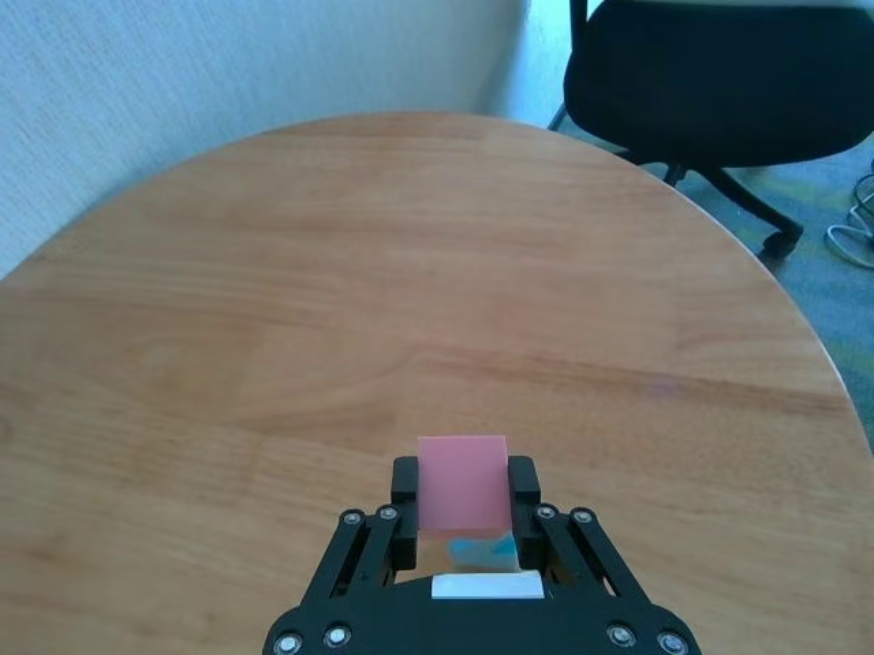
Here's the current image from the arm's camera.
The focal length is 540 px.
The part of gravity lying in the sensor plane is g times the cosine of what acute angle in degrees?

55

